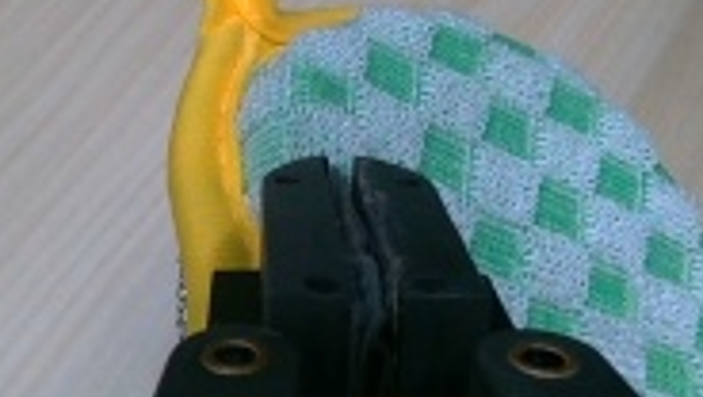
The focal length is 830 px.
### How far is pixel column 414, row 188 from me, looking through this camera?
10.5 cm

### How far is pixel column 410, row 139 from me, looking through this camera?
13.9 cm

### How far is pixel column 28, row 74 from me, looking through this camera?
29.7 cm

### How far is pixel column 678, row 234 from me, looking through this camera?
16.0 cm

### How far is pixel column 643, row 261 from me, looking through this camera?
15.3 cm

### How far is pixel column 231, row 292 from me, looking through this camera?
8.9 cm

